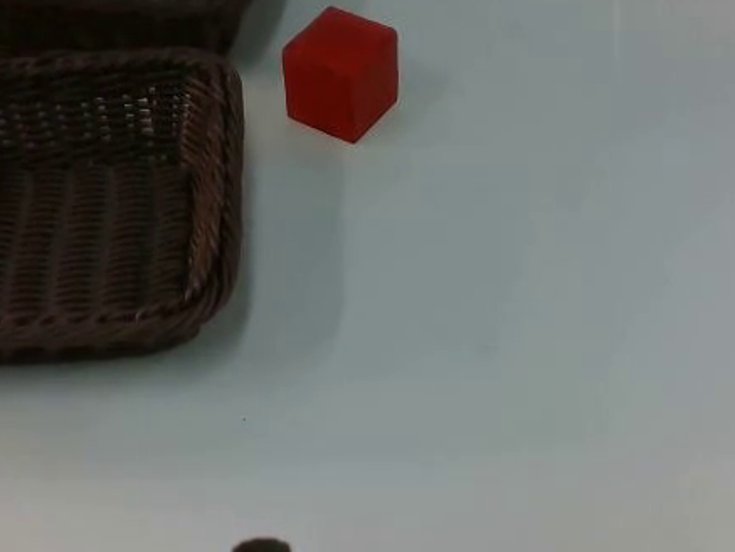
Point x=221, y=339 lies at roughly 50.0 cm from the camera.
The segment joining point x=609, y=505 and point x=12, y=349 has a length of 27.5 cm.
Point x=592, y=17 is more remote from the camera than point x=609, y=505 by 24.4 cm.
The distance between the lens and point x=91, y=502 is 43.9 cm.
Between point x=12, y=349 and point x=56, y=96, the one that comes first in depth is point x=12, y=349.
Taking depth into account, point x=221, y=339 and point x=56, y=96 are 16.8 cm apart.
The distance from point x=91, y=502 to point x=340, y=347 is 13.6 cm.
